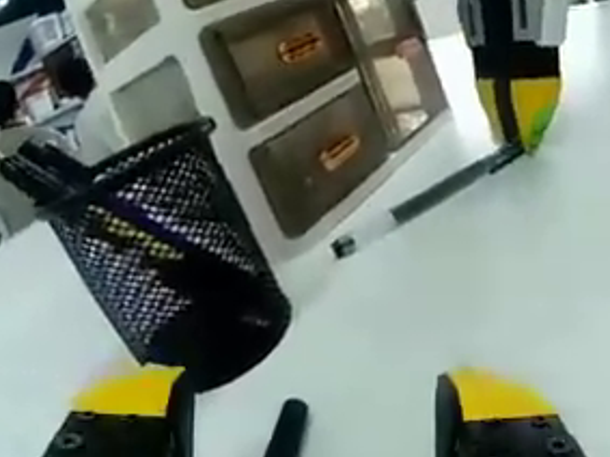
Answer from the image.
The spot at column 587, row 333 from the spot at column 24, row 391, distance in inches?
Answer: 11.5 inches
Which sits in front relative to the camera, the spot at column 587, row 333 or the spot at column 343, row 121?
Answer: The spot at column 587, row 333
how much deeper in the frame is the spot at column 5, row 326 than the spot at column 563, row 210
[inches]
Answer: 6.3 inches
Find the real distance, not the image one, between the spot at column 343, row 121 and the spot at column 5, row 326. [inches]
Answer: 13.7 inches
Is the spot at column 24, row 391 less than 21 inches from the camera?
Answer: Yes
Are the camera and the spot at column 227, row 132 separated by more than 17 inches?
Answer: No
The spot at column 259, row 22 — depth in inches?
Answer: 9.4 inches
